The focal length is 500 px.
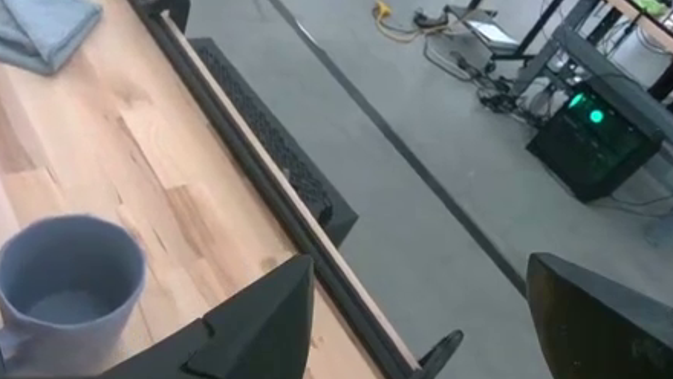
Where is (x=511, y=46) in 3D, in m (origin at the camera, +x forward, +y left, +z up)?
(3.148, -1.147, 0.934)

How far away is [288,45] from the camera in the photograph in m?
2.40

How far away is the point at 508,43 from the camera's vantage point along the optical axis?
3151mm

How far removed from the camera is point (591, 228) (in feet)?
7.84

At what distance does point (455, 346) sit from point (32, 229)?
37.8 cm

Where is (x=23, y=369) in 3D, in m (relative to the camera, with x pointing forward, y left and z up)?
(0.362, 0.218, -0.126)

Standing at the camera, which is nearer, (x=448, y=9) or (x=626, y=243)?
(x=626, y=243)

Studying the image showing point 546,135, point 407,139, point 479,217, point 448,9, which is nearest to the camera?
point 479,217

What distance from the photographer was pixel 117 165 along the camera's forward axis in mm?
529

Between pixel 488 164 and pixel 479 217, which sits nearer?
pixel 479 217

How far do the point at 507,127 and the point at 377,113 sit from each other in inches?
34.63

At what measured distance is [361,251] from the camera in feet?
5.66

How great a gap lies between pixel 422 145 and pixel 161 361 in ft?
7.47

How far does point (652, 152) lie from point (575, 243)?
2.092 ft

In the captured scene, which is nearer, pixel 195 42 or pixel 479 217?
pixel 195 42

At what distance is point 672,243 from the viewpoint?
2628mm

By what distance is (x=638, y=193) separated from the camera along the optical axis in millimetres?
2746

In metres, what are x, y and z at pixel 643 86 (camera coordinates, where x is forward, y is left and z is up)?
(2.483, -1.619, 0.545)

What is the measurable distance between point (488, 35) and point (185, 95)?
2.90 m

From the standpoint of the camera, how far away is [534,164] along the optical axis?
2.59 meters

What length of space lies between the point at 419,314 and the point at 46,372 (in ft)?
4.56

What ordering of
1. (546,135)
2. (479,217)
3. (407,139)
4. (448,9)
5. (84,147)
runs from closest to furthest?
(84,147) → (479,217) → (407,139) → (546,135) → (448,9)

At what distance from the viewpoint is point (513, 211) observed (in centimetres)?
222.7
